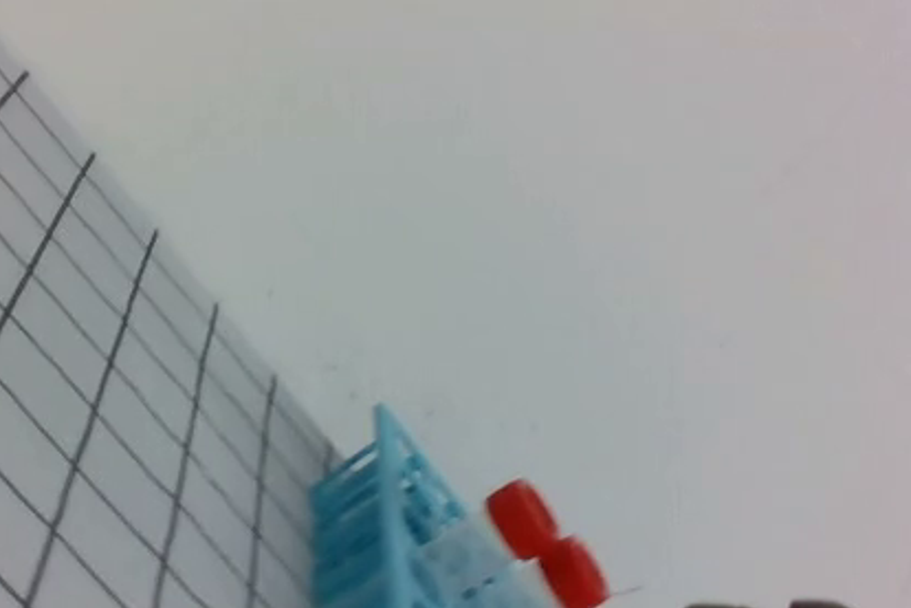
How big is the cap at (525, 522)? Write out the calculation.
True size ≈ 2.8 cm
Opposite edges: (503, 488), (543, 551)
Size in pixels = √((543 - 503)² + (551 - 488)²) = 75 px
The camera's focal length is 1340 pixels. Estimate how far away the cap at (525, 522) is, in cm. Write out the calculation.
Depth = focal length · true size / size in pixels = 1340 · 2.8 / 75 = 50.0 cm
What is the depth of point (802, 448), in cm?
70.7
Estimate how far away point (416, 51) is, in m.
0.62
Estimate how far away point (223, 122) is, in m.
0.64
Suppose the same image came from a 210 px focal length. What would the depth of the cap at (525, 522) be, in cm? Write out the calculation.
Depth = focal length · true size / size in pixels = 210 · 2.8 / 75 = 7.8 cm
